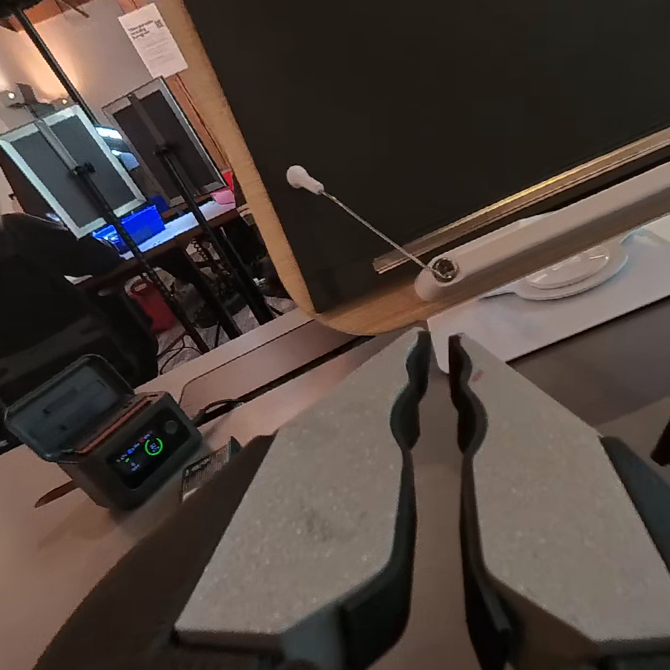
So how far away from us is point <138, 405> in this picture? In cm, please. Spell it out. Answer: Forty-one centimetres.
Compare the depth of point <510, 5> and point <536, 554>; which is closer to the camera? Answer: Point <536, 554>.
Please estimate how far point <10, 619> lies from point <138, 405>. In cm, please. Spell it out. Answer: Fourteen centimetres.
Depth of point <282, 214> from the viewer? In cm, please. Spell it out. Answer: Twenty-nine centimetres.
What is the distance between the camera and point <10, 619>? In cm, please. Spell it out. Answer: Thirty-five centimetres.
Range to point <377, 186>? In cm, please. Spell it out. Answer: Twenty-seven centimetres.
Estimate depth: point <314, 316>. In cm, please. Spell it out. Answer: Twenty-eight centimetres.
